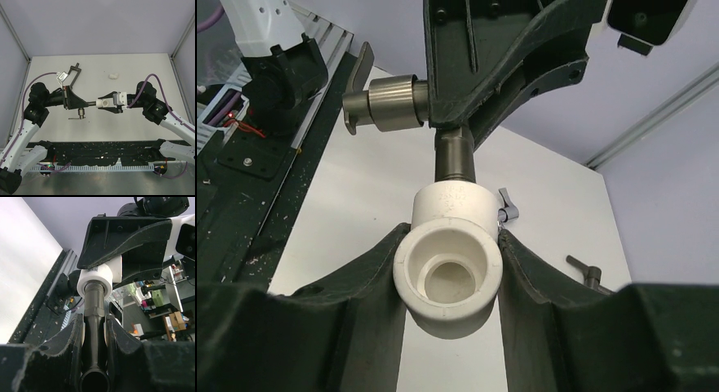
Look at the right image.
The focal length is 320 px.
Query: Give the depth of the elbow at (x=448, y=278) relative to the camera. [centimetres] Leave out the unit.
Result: 12
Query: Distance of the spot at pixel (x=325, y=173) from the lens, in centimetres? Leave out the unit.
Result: 49
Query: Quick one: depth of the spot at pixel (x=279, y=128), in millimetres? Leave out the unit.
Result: 456
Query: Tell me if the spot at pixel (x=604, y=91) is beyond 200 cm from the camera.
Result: No.
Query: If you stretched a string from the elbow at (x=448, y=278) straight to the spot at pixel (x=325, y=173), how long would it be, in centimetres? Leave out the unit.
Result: 43
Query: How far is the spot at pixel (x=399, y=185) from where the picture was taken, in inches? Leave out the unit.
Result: 21
